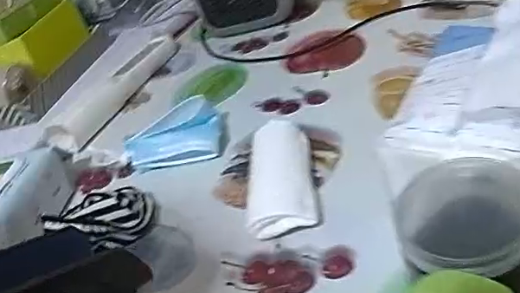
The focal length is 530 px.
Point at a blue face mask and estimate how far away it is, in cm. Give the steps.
Position in the image: (179, 139)
Edge pixels: (123, 146), (227, 121)
Apparent span = √((227 - 123)² + (146 - 121)²) = 107 px
Real span ≈ 9.1 cm
Depth = focal length × real span / apparent span = 530 × 9.1 / 107 = 45.1 cm
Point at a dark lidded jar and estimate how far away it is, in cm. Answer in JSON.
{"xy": [465, 222], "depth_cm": 22.6}
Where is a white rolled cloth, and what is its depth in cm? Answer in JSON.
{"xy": [283, 179], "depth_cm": 34.9}
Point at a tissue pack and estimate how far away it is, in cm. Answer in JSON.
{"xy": [478, 100], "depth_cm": 25.4}
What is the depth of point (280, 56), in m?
0.543
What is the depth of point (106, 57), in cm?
75.0
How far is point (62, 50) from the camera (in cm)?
71.1
